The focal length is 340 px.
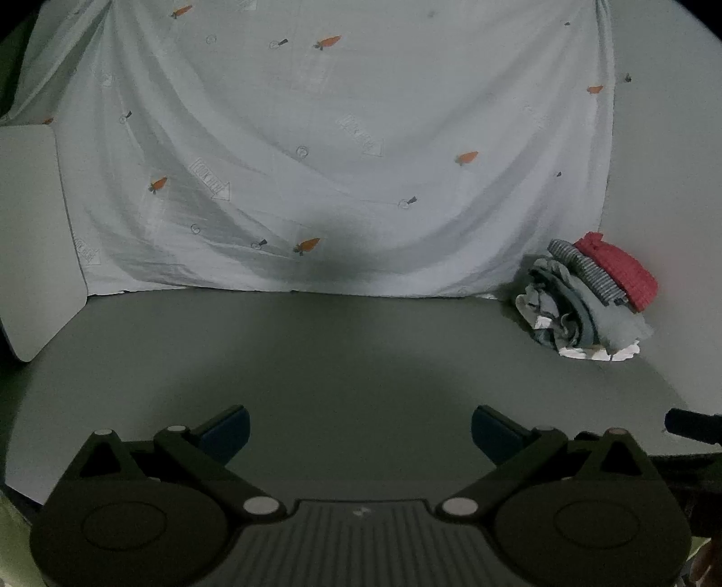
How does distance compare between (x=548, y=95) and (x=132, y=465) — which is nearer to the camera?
(x=132, y=465)

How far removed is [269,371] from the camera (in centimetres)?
55.7

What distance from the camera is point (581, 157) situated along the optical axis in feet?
2.442

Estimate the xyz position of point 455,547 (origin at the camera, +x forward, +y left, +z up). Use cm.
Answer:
(4.6, -1.7, -4.0)

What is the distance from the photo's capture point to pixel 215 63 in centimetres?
59.2

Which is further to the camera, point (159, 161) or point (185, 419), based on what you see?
point (159, 161)

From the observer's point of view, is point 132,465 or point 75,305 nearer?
point 132,465

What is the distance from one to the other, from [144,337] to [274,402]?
0.369 metres

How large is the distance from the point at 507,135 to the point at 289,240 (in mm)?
651

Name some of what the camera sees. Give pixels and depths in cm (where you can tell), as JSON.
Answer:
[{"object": "dull grey-green tabletop", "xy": [352, 352], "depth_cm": 64.2}, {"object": "white rounded-corner panel", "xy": [32, 235]}, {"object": "plain whitish wall", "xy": [664, 149]}]

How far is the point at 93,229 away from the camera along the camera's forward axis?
0.678m

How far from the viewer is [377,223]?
2.653 ft

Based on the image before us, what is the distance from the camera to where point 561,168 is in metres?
0.762

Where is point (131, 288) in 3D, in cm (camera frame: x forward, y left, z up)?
(78.1, 64.8, 8.6)

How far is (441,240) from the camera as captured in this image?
2.753ft

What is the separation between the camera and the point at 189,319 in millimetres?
696

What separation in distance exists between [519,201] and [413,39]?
529 mm

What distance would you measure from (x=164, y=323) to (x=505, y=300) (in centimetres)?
94.1
